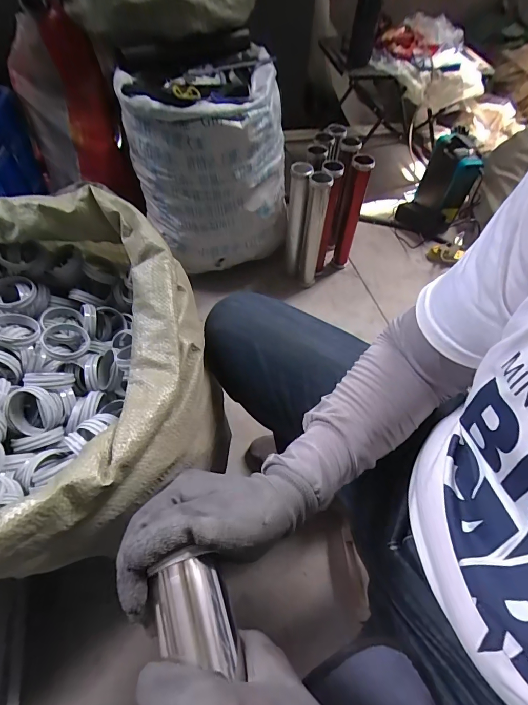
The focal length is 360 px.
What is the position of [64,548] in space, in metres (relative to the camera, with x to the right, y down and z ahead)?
(-0.188, 0.185, 0.338)

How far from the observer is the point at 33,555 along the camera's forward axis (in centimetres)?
31.6

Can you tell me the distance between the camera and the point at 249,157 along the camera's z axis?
87.4cm

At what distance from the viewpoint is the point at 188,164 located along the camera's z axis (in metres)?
0.85

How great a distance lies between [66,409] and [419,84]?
141.4 centimetres

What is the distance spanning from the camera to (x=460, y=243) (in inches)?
46.74

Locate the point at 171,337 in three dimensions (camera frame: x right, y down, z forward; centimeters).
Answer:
(-11.0, -1.8, 42.7)

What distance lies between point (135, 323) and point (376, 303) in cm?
87.2

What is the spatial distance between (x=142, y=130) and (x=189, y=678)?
3.151ft

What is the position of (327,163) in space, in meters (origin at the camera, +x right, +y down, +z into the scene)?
(0.169, -0.501, 0.950)

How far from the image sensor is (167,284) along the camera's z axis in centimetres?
44.6

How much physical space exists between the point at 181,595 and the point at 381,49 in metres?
1.58

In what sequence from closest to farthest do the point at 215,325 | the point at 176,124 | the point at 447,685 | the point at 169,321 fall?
the point at 447,685, the point at 169,321, the point at 215,325, the point at 176,124

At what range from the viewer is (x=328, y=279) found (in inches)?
47.25

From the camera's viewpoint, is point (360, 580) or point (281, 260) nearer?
point (360, 580)

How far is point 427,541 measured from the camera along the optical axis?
327 mm

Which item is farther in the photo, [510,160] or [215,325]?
[510,160]

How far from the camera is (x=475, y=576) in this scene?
0.860 ft

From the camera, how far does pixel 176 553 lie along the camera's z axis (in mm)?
246

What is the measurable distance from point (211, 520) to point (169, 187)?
83.0 centimetres

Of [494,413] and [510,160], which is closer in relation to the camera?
[494,413]

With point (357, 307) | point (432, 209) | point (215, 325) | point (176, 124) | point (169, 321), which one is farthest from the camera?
point (432, 209)

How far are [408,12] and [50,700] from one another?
2.06m
